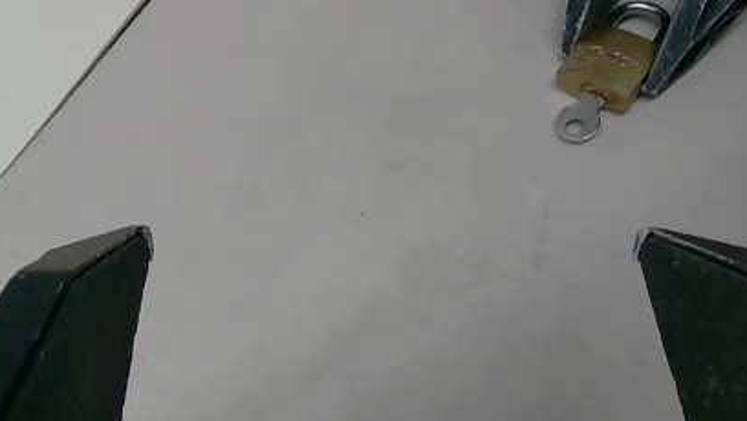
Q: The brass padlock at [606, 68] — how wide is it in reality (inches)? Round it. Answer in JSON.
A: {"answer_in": 1}
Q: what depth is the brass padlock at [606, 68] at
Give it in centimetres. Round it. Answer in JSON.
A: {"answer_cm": 22}
